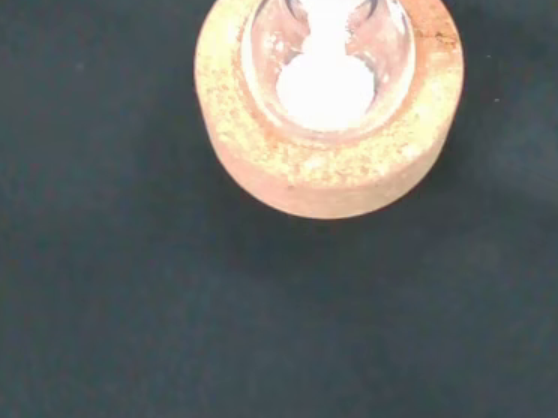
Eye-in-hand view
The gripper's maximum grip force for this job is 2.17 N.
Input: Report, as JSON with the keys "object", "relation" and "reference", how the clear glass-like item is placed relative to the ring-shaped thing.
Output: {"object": "clear glass-like item", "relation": "in", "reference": "ring-shaped holder"}
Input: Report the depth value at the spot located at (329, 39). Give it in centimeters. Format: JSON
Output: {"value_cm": 24.3}
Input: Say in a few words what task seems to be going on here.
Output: Handling glassware in a ring-shaped holder
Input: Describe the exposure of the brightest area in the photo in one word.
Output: Overexposed
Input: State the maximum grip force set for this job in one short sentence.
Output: The maximum grip force is 2.17 N.
